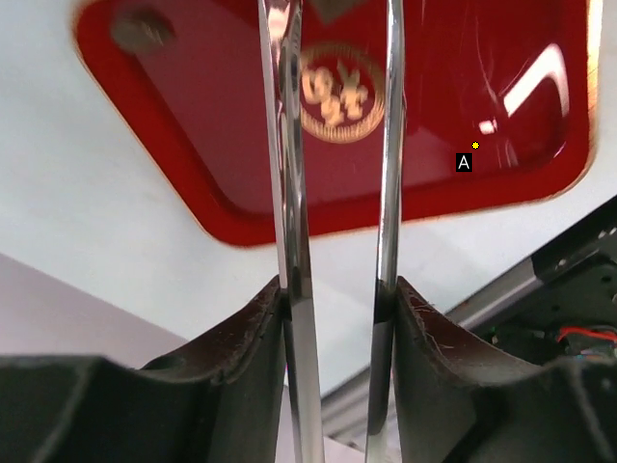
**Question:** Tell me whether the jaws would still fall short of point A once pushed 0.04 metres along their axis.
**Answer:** Yes

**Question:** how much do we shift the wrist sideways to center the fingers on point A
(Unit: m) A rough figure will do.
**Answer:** From here, 0.07 metres to the right.

